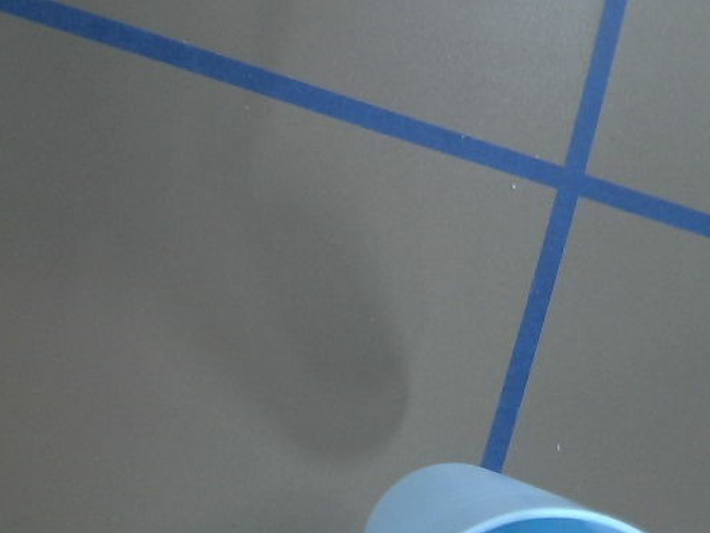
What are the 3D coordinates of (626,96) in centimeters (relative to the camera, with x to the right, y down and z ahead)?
(11.8, -7.4, 30.2)

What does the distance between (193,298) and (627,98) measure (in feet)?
0.674

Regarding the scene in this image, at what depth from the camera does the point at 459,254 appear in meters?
0.288

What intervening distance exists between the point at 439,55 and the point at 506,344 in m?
0.125

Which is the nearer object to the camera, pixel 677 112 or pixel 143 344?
pixel 143 344

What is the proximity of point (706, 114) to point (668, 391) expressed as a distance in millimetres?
124

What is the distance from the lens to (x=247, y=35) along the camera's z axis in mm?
272

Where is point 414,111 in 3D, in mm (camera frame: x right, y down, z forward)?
(25, -65, 285)

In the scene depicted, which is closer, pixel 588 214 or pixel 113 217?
pixel 113 217

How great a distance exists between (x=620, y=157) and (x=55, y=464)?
0.268 m

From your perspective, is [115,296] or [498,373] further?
[498,373]

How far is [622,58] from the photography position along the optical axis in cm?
30.2

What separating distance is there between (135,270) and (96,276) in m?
0.015

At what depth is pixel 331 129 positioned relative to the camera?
0.278 meters

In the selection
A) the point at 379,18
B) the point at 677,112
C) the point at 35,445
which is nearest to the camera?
the point at 35,445

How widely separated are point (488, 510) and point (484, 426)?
0.103 meters

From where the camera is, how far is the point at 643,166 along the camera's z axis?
11.96 inches

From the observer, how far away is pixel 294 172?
0.903 ft

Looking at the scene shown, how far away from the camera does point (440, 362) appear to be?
286 millimetres

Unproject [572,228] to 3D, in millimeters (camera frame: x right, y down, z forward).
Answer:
(94, -16, 298)

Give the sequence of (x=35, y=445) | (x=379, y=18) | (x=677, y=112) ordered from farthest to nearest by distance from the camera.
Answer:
(x=677, y=112) > (x=379, y=18) > (x=35, y=445)

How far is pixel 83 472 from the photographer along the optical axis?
0.259m

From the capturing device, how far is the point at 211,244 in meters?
0.269
